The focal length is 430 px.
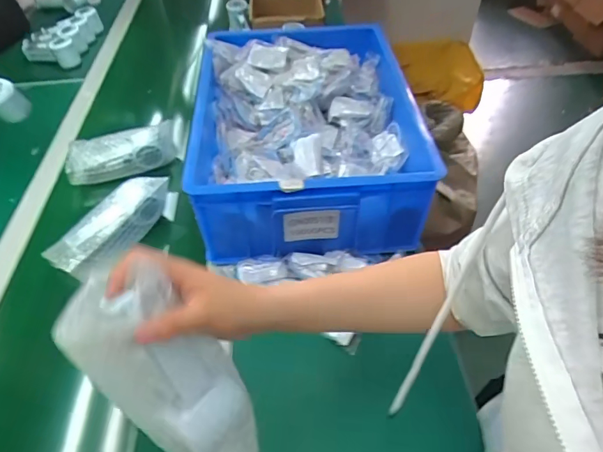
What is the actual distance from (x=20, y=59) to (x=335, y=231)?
0.975m

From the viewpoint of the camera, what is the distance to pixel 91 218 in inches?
26.64

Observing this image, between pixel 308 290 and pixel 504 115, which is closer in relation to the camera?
pixel 308 290

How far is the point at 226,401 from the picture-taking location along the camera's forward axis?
34.1 centimetres

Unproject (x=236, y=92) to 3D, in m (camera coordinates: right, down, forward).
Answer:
(-0.115, -0.237, 0.767)

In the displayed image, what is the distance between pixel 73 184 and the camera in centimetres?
78.6

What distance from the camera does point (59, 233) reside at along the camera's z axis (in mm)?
809

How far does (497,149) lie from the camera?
202.6 centimetres

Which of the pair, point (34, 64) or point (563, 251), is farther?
point (34, 64)

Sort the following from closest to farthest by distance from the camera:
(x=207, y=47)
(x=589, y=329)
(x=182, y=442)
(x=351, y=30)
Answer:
1. (x=589, y=329)
2. (x=182, y=442)
3. (x=207, y=47)
4. (x=351, y=30)

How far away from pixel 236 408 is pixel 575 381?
240 mm

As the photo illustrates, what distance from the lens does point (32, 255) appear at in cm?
79.0

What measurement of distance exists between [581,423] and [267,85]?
0.675 metres

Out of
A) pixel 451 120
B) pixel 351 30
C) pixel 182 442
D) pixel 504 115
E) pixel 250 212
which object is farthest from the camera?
pixel 504 115

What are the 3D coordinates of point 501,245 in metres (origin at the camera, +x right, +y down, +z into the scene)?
(0.136, 0.013, 0.294)

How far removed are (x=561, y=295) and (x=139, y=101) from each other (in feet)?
4.341

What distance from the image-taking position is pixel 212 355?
346 mm

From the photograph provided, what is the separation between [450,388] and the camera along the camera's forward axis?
0.457 metres

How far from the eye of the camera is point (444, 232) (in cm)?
117.4

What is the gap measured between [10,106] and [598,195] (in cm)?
86.0

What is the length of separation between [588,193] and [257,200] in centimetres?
41.0

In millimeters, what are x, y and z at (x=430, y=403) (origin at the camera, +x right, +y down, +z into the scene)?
(135, 187, 455)

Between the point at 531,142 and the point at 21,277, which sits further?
the point at 531,142
